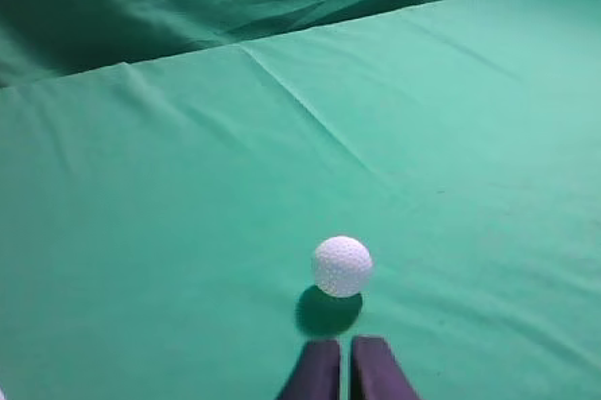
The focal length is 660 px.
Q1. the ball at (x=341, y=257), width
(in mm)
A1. Best guess: 38 mm.

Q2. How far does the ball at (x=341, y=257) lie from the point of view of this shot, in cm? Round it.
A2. The ball at (x=341, y=257) sits about 41 cm away.

